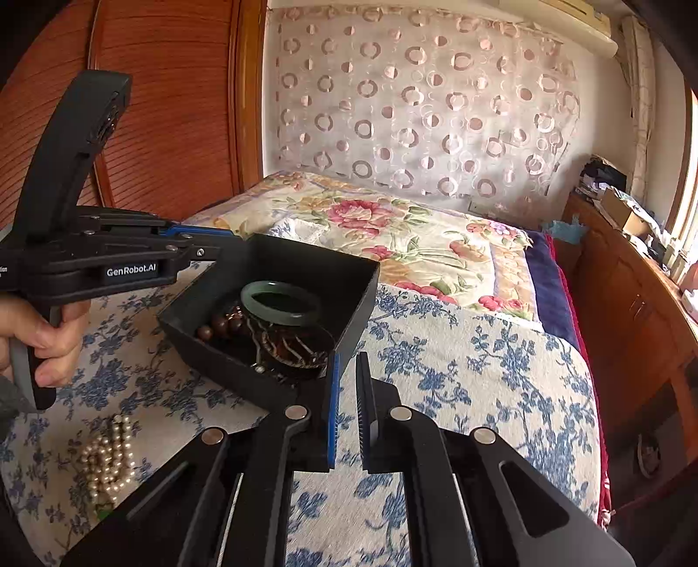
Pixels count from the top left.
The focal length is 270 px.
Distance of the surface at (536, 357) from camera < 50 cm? Yes.
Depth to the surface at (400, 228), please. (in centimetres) 101.3
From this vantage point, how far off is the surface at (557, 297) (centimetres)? 73.3
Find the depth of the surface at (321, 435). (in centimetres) 7.2
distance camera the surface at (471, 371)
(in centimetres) 20.2
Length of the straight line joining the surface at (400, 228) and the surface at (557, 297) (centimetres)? 65.6
